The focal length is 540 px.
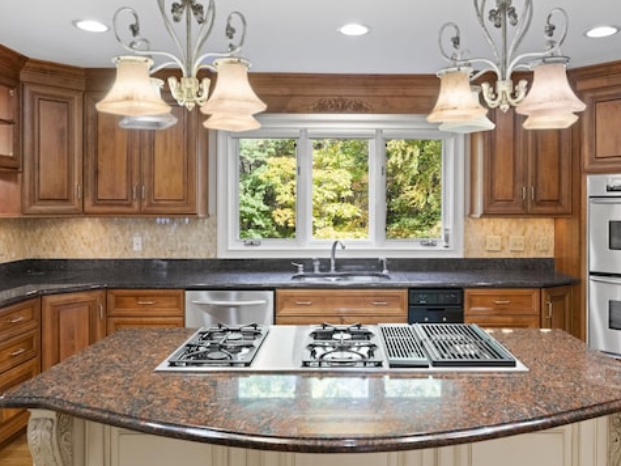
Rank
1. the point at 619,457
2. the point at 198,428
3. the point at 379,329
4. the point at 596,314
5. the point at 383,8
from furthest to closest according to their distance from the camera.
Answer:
the point at 596,314 > the point at 383,8 > the point at 379,329 > the point at 619,457 > the point at 198,428

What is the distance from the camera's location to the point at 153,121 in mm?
3014

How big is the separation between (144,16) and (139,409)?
2.22m

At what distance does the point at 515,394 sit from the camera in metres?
1.45

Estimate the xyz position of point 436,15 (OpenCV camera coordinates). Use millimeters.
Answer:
(653, -1131, 2775)

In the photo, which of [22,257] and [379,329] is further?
[22,257]

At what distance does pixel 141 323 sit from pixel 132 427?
243 cm

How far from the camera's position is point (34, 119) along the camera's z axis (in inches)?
149

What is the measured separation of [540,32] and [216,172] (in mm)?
2460

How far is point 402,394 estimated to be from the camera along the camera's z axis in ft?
4.80

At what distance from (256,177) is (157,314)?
4.30ft

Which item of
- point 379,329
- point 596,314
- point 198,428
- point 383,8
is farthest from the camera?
point 596,314

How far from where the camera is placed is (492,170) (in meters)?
3.86

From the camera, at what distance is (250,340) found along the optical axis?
2.06m

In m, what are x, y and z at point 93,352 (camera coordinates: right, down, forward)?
(-0.77, 0.42, 1.97)

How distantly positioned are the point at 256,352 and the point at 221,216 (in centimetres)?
246

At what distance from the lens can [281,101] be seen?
3.96m

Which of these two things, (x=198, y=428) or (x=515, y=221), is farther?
(x=515, y=221)

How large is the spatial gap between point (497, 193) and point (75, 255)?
323 centimetres

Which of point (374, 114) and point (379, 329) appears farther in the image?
point (374, 114)

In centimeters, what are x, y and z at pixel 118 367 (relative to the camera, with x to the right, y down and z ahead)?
(-61, 43, 178)

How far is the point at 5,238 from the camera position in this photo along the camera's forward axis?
4012mm

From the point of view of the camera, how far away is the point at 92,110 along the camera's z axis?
397 cm
